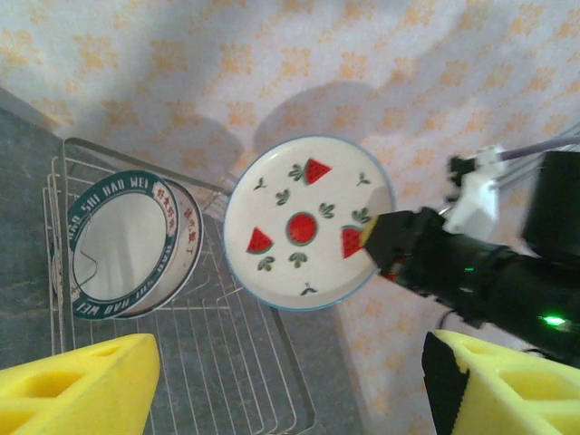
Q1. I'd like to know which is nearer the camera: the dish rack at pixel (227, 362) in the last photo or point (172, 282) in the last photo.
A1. point (172, 282) in the last photo

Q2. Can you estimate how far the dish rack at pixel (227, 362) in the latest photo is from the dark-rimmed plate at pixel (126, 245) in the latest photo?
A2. about 271 millimetres

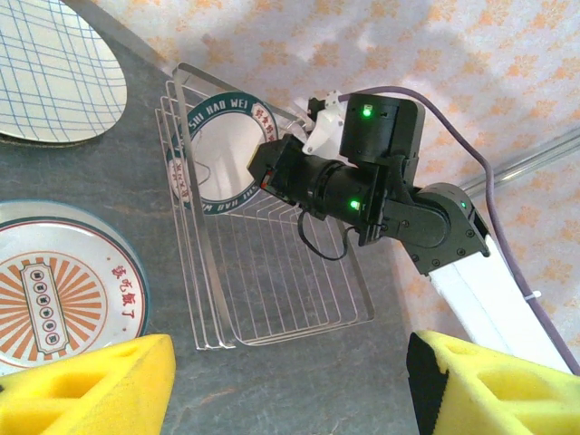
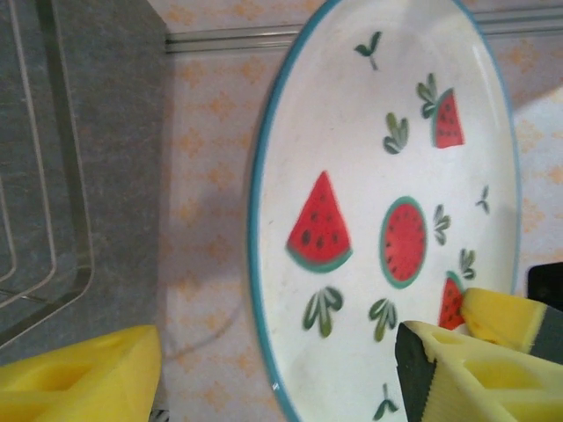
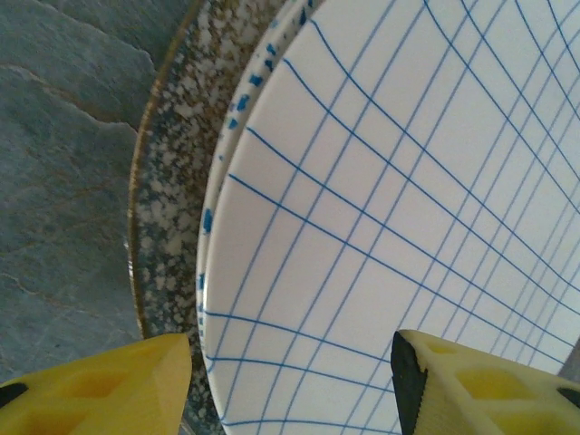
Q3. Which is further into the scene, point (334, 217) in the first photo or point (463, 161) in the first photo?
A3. point (334, 217) in the first photo

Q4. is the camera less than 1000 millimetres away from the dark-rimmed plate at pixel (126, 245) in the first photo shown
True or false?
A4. true

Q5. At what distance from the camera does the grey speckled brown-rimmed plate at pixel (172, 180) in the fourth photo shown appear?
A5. about 100 millimetres

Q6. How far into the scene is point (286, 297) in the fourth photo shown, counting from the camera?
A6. about 120 millimetres

